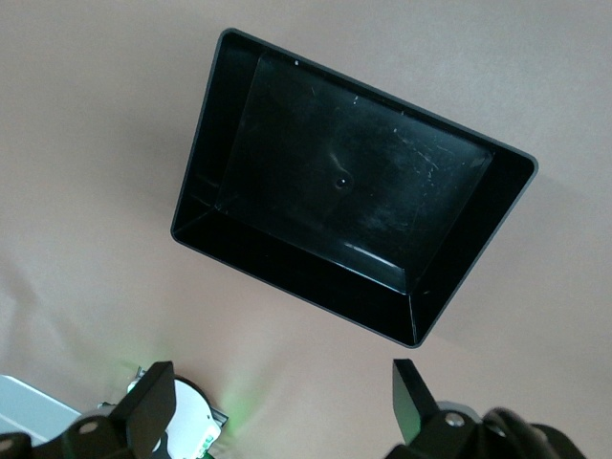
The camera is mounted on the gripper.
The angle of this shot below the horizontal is 66 degrees.
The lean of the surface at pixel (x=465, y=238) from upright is 3 degrees.
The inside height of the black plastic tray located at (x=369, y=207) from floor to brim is 3.7 in.
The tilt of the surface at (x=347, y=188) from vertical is 89 degrees.
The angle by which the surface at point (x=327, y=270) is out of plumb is 5 degrees.
